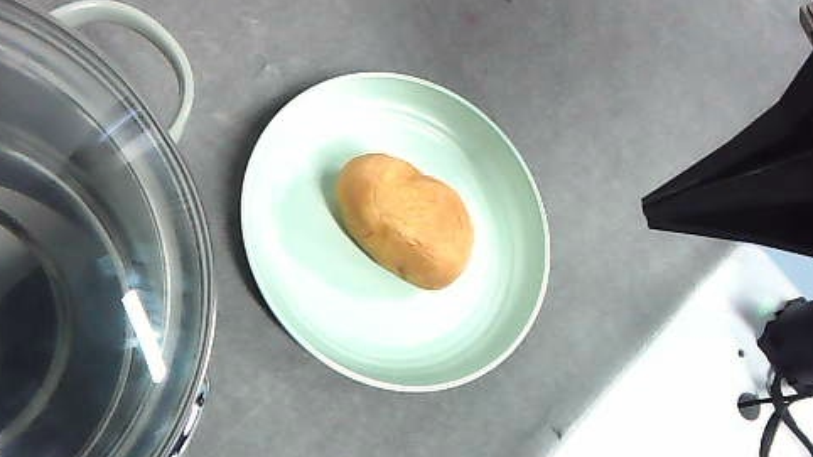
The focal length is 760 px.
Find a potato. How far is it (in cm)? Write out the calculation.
Location: (403, 218)
Edge pixels: (336, 180), (470, 257)
Apparent size = √((470 - 336)² + (257 - 180)²) = 155 px
True size ≈ 9.3 cm
Depth = focal length · true size / apparent size = 760 · 9.3 / 155 = 45.6 cm
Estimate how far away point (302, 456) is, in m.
0.44
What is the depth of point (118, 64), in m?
0.46
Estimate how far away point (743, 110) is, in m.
0.62
